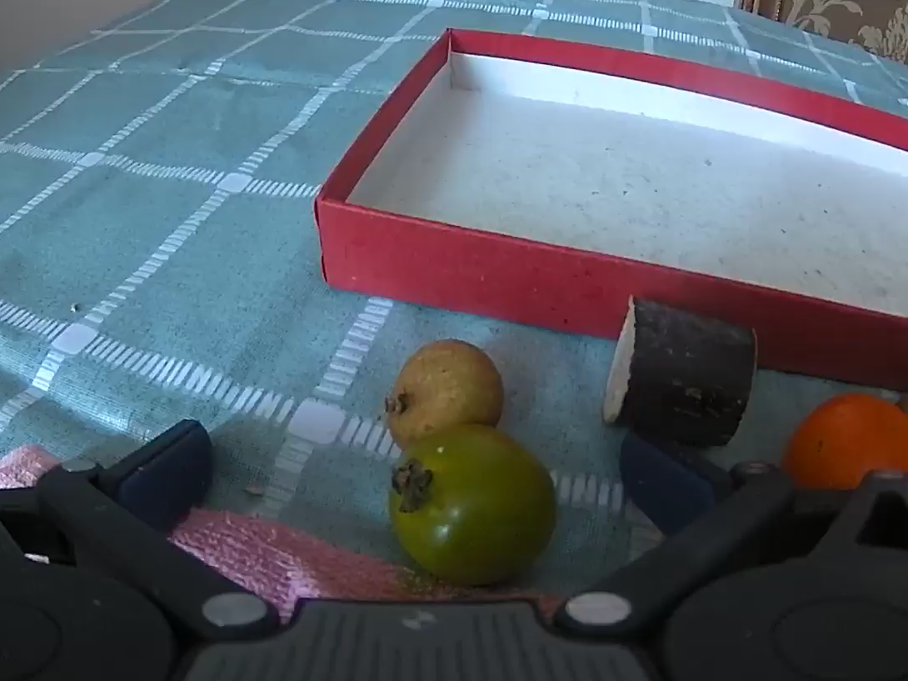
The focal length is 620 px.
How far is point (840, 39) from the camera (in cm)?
73.3
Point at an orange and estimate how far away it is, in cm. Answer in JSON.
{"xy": [852, 435], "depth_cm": 11.6}
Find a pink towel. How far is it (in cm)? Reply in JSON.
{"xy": [251, 544], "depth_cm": 11.7}
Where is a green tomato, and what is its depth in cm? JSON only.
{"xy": [473, 499], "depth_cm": 11.5}
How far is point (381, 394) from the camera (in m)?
0.171
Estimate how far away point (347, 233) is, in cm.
18.9
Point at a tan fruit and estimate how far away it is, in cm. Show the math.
Position in the image: (450, 383)
Opposite edges: (384, 403), (498, 375)
Span in pixels = √((498 − 384)² + (403 − 375)²) = 117 px
Actual span ≈ 2.9 cm
Distance from the camera = focal length × actual span / span in pixels = 620 × 2.9 / 117 = 15.4 cm
